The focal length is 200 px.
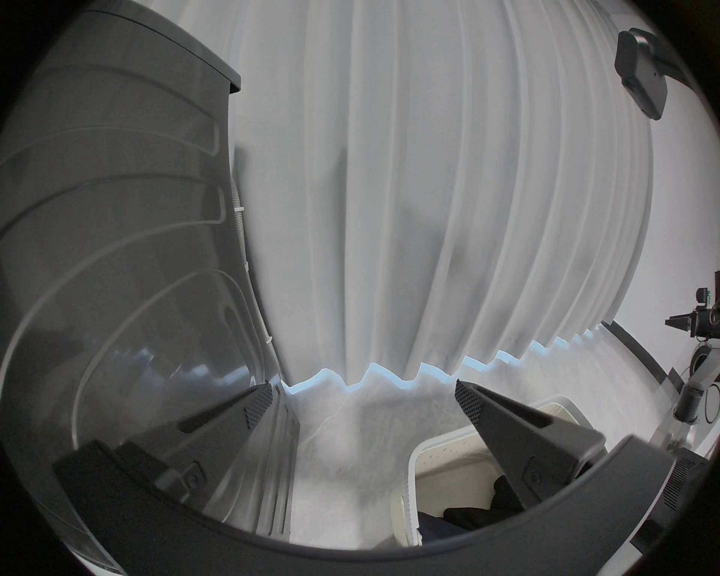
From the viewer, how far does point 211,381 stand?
0.175 meters

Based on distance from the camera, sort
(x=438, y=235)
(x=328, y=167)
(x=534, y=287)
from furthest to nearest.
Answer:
(x=534, y=287) > (x=438, y=235) > (x=328, y=167)

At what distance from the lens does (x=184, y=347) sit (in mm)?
142

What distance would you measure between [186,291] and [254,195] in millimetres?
287

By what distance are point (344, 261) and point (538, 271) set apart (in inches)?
27.96

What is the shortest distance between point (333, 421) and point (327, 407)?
6.1 cm

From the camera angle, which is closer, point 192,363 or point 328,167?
point 192,363

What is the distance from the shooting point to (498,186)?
398 mm

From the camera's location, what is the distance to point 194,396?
14.1cm

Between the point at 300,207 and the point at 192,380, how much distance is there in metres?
0.413

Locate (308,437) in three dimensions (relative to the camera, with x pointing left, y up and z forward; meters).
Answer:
(0.159, -0.468, 0.505)

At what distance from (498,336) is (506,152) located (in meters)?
0.640

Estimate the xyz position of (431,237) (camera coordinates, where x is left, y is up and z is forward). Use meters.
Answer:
(-0.174, 0.121, 0.450)

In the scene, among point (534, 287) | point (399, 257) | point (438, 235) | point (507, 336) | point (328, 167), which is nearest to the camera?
point (328, 167)

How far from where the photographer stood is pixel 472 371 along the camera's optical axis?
0.733 meters

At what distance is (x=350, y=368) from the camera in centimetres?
63.6

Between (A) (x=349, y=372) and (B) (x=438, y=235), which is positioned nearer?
(B) (x=438, y=235)

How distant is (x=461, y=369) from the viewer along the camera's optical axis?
74.8cm

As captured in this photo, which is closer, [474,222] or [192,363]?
[192,363]

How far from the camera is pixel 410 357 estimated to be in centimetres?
63.4

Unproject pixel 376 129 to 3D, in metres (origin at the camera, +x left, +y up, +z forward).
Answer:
(-0.036, 0.342, 0.348)

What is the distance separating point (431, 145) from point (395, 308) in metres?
0.454

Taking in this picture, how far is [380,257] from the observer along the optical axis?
20.82 inches
